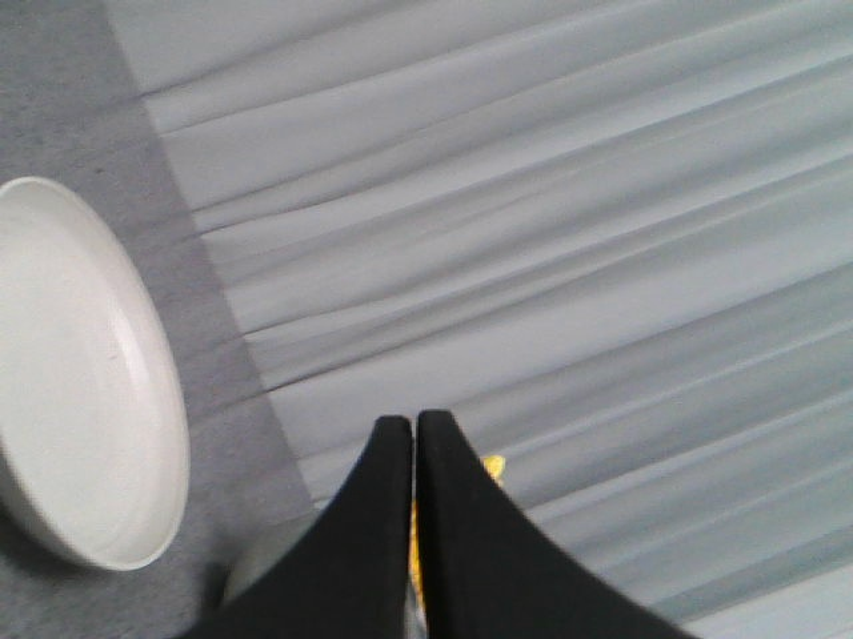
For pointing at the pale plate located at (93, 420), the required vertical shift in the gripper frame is down.
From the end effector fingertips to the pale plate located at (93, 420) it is 29.7 cm.
